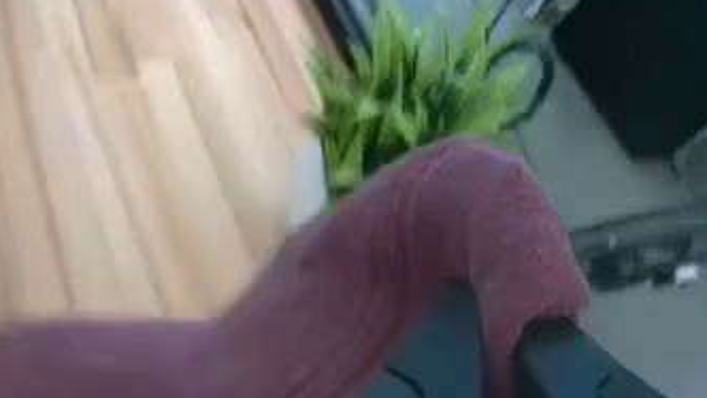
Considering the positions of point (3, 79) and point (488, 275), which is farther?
point (3, 79)

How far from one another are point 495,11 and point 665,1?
1.938 ft

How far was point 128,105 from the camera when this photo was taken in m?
0.407

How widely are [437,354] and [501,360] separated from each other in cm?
1.1

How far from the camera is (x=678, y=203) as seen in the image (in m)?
2.326

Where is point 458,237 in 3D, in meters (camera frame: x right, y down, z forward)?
(0.017, 0.006, 0.112)

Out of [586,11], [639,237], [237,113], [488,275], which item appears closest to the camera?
[488,275]

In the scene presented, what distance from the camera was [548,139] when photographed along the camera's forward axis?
216.7cm

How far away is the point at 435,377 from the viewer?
0.071 metres

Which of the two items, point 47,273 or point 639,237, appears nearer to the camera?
point 47,273

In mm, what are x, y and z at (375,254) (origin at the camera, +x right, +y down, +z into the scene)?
(4, 10, 126)

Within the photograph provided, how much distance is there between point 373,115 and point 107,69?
198mm

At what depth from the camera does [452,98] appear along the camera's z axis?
0.298 m

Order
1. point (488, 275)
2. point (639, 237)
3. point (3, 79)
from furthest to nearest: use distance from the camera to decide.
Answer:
point (639, 237)
point (3, 79)
point (488, 275)

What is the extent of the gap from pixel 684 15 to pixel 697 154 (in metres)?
0.604

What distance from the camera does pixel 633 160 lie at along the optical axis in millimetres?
2335

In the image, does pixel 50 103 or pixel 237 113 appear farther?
pixel 237 113

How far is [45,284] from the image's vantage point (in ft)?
1.075

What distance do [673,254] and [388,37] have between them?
45.73 inches

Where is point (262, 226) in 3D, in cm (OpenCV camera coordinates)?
(-5.1, 1.6, 40.1)

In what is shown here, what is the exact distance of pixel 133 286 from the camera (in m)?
0.346

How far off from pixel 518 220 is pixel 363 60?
9.52 inches

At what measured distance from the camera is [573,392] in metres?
0.067
